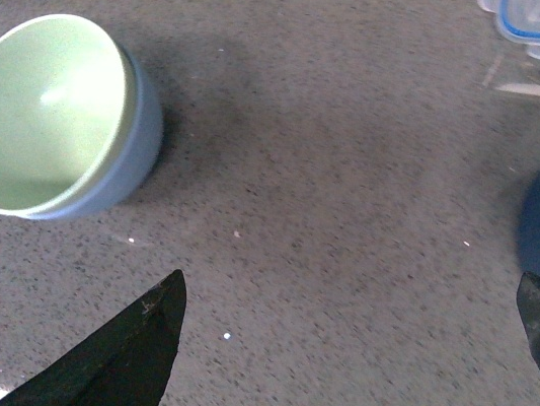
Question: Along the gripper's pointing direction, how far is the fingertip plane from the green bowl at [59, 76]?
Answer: Estimated 228 mm.

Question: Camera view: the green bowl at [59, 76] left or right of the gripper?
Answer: Left, judging by the image.

